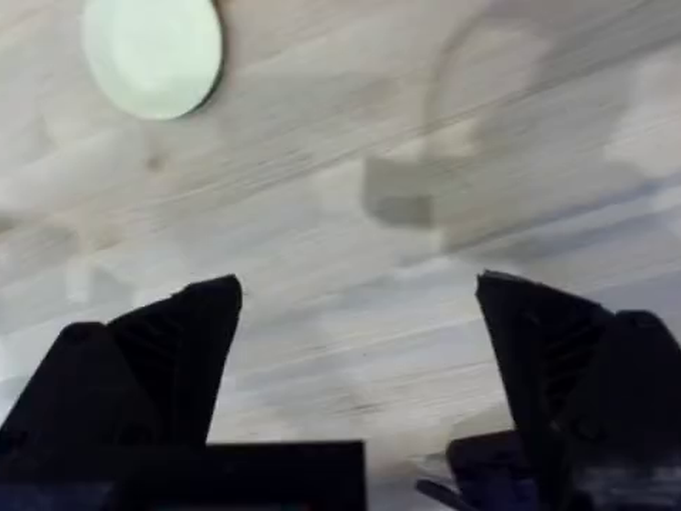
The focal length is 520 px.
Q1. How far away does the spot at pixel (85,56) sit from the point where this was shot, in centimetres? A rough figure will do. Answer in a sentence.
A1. In this image, the depth of the spot at pixel (85,56) is roughly 42 cm.

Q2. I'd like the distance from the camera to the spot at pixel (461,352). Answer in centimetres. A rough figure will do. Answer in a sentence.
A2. Seen from the camera, the spot at pixel (461,352) lies at a depth of 40 cm.

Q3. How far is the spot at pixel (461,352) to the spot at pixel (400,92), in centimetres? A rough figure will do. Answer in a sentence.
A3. The distance from the spot at pixel (461,352) to the spot at pixel (400,92) is 20 cm.

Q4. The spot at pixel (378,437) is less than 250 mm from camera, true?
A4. No.

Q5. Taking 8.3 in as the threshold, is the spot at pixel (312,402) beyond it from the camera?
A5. Yes.

